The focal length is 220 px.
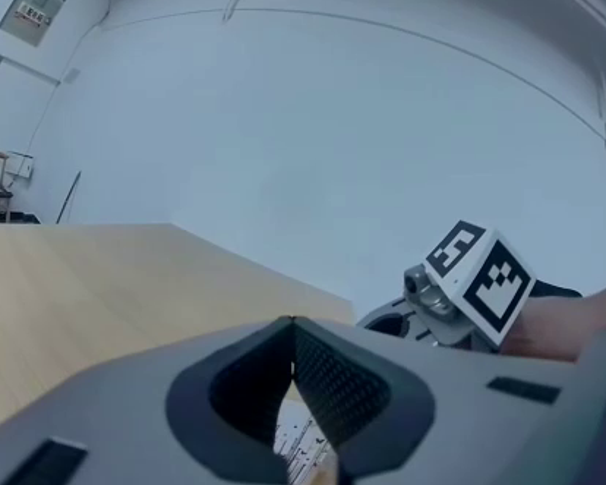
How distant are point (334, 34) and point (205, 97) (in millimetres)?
782

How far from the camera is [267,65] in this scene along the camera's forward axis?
0.911 meters

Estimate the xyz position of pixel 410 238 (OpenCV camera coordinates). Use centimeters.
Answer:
(47.6, -1.0, 93.8)

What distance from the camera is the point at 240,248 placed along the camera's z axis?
105.1 centimetres

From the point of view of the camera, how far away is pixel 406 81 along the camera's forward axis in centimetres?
83.5

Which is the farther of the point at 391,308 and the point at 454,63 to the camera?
the point at 454,63

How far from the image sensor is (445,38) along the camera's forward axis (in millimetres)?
758

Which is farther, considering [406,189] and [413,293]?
[406,189]

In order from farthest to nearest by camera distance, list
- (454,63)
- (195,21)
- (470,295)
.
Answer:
(195,21), (454,63), (470,295)

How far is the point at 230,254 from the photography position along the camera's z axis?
1007 mm

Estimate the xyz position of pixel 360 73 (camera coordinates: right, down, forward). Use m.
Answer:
(0.294, -0.795, 0.859)

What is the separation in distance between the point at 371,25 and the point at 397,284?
1321 mm

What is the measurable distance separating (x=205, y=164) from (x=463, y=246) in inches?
44.98

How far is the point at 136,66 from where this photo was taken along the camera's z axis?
3.333 ft

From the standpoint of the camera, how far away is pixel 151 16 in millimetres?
950

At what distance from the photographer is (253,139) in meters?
0.973

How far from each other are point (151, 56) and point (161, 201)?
1080mm

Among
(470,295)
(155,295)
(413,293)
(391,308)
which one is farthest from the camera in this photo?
(155,295)

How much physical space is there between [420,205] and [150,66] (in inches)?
73.46

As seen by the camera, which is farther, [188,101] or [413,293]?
[188,101]

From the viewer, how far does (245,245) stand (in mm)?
1047

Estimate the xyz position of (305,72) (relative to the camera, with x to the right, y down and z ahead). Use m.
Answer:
(0.022, -0.831, 0.892)

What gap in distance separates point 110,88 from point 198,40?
2.757ft
